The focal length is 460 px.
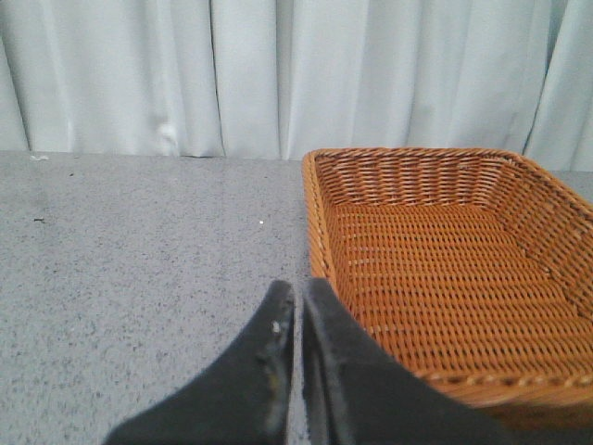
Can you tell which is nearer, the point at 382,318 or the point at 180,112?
the point at 382,318

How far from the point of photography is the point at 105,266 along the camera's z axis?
402mm

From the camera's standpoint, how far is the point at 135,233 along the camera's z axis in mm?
458

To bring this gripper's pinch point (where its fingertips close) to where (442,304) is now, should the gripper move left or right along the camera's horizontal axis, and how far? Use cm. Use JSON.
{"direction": "right", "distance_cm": 11.1}

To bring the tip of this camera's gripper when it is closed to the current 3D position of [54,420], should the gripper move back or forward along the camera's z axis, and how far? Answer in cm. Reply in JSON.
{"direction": "forward", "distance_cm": 14.5}

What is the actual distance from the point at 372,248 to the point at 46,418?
276mm

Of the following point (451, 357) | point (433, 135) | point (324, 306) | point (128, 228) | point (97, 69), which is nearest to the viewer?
point (324, 306)

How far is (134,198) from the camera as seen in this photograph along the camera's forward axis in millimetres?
529

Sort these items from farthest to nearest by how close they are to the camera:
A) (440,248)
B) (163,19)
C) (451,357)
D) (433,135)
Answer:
1. (433,135)
2. (163,19)
3. (440,248)
4. (451,357)

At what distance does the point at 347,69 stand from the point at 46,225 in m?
0.40

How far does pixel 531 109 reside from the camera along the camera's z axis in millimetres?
613

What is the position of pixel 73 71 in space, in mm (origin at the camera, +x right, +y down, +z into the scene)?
(-295, -174, 608)

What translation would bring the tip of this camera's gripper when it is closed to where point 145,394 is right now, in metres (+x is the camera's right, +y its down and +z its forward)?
(-0.091, 0.082, 0.163)

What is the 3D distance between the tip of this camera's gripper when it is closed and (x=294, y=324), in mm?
29

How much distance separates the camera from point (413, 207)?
500mm

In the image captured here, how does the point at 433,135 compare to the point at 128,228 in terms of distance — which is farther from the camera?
the point at 433,135

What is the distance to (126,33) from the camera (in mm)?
583

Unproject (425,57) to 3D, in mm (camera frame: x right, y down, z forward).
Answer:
(172, -195, 614)

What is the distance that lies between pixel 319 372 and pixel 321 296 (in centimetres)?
2.3

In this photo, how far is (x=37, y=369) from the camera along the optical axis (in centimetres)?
29.5

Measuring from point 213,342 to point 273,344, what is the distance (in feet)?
0.85

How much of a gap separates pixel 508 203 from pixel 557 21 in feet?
0.88

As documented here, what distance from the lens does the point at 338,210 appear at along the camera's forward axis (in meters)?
0.49

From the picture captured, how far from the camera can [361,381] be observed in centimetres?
6.7

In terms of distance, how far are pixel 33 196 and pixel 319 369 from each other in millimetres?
542

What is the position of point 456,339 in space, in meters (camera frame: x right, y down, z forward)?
(0.109, 0.093, 0.316)

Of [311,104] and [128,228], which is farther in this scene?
[311,104]
